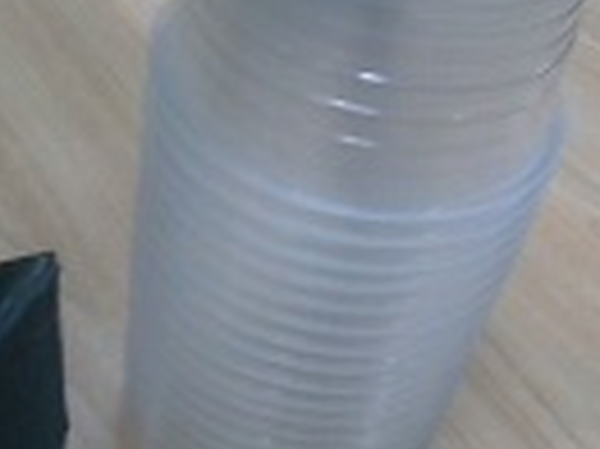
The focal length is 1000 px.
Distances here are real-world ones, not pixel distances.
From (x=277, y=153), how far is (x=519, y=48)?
0.036m

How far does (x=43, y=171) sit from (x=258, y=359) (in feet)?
0.418

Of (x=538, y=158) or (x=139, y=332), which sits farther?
(x=139, y=332)

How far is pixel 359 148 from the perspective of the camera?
13.9 cm

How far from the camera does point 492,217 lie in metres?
0.150

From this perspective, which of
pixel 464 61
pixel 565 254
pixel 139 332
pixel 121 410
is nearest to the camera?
pixel 464 61

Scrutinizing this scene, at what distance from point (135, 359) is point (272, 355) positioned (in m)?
0.045

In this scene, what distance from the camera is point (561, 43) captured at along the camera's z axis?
0.143 meters

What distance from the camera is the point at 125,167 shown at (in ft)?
0.916

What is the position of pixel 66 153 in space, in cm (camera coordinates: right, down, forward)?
(-6.5, -2.0, 27.9)

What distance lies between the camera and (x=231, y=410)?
17.8 centimetres

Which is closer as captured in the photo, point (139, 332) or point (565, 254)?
point (139, 332)

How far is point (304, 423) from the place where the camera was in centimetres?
17.6

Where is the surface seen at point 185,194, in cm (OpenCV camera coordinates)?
(-1.8, -0.5, 15.7)

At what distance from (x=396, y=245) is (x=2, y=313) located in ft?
0.237

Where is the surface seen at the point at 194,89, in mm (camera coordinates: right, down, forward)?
(-16, -20, 149)

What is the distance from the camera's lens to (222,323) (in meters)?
0.167

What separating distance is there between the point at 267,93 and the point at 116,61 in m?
0.187

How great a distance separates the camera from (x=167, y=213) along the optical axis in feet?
0.543

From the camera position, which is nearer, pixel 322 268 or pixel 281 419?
pixel 322 268

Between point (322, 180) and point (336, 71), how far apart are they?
0.017 m

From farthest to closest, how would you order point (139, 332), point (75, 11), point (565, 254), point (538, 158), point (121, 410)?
point (75, 11) → point (565, 254) → point (121, 410) → point (139, 332) → point (538, 158)

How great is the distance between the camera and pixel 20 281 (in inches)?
3.67
